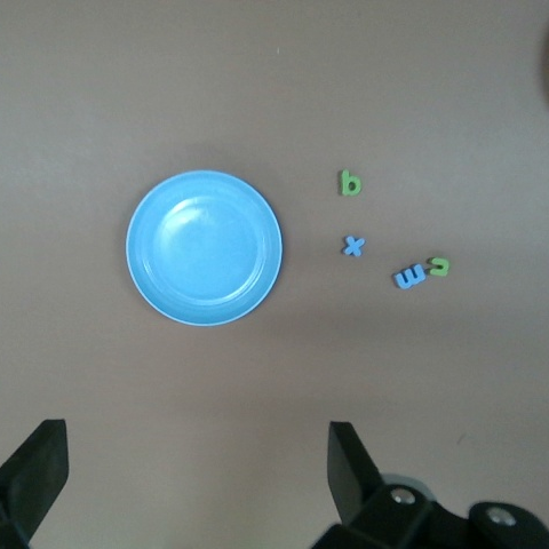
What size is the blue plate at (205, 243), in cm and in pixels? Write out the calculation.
Actual size: about 19.9 cm
Edges: (204, 170), (204, 325)
Size in the image = 325 - 170 = 155 px
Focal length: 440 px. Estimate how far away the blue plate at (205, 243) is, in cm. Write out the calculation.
Depth = focal length * actual size / size in the image = 440 * 19.9 / 155 = 56.5 cm
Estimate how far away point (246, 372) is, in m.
0.622
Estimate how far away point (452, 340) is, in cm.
62.1
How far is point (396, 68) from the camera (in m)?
0.559
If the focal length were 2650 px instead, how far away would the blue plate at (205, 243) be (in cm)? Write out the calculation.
Depth = focal length * actual size / size in the image = 2650 * 19.9 / 155 = 340.2 cm
